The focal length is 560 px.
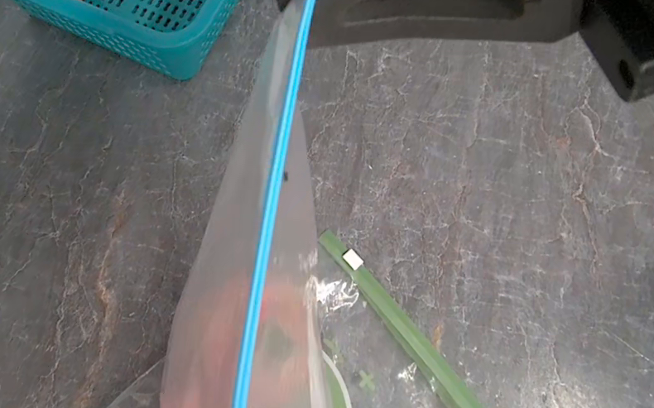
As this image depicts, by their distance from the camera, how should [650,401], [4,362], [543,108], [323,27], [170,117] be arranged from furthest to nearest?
[543,108] → [170,117] → [650,401] → [4,362] → [323,27]

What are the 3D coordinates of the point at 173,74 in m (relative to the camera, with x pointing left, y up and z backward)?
(0.139, 0.109, -0.479)

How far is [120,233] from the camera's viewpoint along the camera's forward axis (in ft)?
1.441

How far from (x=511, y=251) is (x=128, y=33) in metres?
0.334

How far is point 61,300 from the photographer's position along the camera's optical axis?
415 mm

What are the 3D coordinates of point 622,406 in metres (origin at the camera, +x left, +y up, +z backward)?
(-0.201, -0.133, -0.436)

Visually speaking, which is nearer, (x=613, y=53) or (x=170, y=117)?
(x=613, y=53)

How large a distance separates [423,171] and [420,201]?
1.02 inches

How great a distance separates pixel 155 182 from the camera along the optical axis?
45.9 cm

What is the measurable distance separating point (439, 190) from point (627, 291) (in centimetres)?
15.2

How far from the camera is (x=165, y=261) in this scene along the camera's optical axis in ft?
1.429

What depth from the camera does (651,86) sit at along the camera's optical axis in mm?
162

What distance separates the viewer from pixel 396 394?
419 mm

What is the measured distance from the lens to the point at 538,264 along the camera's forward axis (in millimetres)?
467

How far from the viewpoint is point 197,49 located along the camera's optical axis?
44.4cm

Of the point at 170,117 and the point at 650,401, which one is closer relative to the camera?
the point at 650,401

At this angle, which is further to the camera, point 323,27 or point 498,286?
point 498,286

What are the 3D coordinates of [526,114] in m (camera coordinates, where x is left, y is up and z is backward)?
(-0.166, 0.073, -0.515)

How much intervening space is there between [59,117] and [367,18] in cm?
39.7

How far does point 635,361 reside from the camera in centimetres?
44.9

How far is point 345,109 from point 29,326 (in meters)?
0.315

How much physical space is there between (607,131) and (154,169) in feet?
1.264

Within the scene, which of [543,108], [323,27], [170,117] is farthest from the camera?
[543,108]
